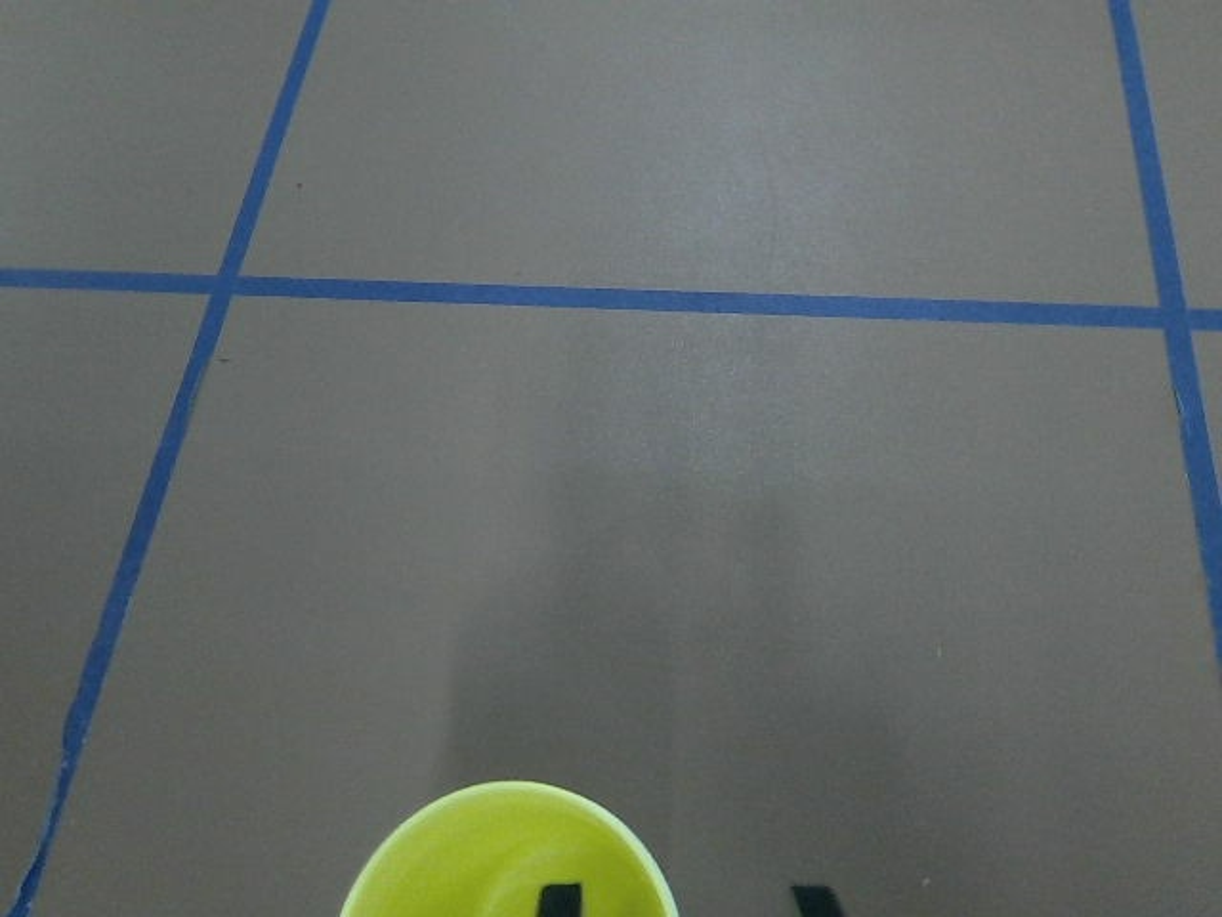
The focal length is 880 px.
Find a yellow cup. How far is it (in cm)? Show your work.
Pixel: (506, 860)
Edges: (377, 849), (646, 849)
Apparent size = 646 − 377 = 269 px
Actual size ≈ 6.4 cm
Distance = focal length × actual size / apparent size = 880 × 6.4 / 269 = 20.9 cm
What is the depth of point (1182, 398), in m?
0.337
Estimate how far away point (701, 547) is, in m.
0.330
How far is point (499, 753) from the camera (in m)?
0.307
